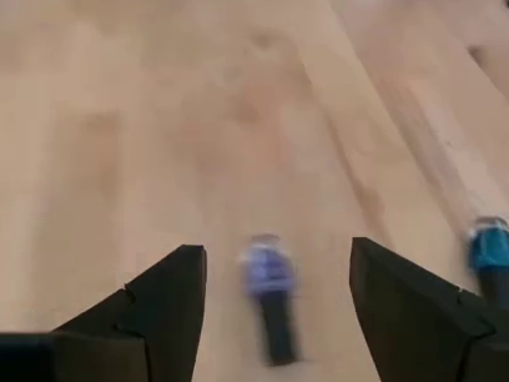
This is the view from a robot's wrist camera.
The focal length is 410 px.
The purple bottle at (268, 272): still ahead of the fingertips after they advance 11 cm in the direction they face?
no
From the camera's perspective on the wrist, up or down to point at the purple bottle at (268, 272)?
Camera frame says down.
